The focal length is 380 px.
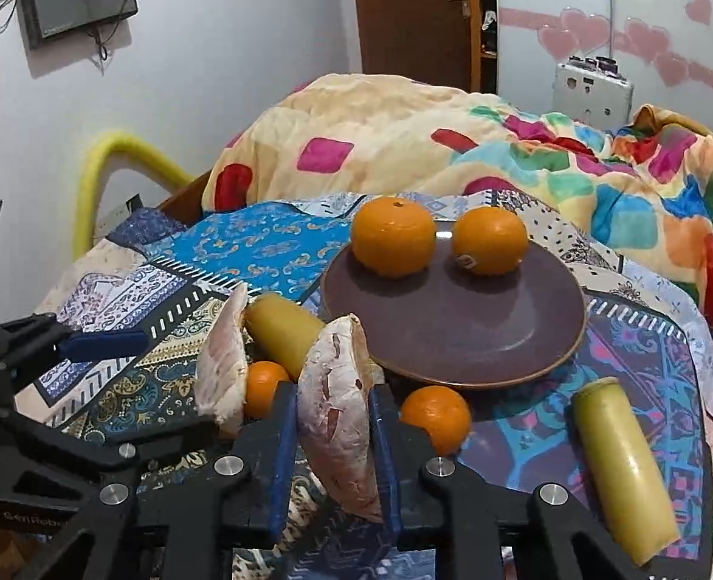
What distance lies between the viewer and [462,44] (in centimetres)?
207.8

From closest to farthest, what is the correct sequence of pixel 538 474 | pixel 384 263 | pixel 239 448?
pixel 239 448, pixel 538 474, pixel 384 263

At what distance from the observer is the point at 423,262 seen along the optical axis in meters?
0.281

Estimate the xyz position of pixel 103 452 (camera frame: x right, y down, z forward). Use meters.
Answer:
(-0.093, 0.060, 0.107)

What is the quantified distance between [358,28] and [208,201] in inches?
92.76

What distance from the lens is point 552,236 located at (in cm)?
41.9

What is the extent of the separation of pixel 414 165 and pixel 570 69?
4.381 ft

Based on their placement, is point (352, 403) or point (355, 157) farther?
point (355, 157)

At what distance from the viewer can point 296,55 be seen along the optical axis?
1917 mm

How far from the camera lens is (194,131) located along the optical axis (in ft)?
4.601

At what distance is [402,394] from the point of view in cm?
21.6

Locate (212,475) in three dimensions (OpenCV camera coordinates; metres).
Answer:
(-0.030, 0.039, 0.068)

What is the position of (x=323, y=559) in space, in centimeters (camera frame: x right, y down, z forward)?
(-1.3, 12.2, 13.9)

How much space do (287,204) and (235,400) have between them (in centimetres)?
40.0

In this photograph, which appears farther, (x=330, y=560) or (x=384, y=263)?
(x=384, y=263)

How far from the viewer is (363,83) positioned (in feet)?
2.573

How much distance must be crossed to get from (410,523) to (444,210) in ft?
1.507

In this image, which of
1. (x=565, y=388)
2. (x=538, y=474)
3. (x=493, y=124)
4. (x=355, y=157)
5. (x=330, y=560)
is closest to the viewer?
(x=330, y=560)

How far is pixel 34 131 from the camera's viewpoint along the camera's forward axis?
75.2 centimetres

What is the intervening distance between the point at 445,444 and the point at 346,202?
1.409ft

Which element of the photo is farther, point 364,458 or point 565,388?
point 565,388

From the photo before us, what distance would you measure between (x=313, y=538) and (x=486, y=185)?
17.55 inches

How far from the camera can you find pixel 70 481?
0.088 metres
